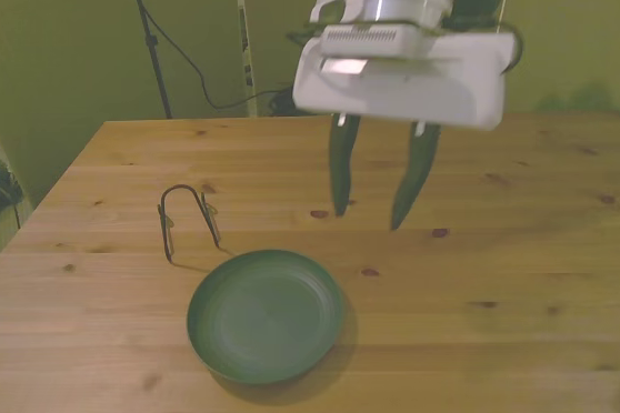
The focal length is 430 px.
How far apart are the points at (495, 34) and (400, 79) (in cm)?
8.3
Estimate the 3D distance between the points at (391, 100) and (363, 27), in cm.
7.6
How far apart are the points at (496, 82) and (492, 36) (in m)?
0.045
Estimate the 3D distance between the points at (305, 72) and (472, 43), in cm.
16.3
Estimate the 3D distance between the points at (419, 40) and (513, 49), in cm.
7.5
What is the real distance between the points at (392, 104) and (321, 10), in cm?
12.0
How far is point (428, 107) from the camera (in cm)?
36.7
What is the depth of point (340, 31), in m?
0.414
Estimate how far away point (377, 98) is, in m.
0.396
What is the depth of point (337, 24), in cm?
41.3
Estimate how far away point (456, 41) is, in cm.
36.0
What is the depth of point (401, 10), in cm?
36.8
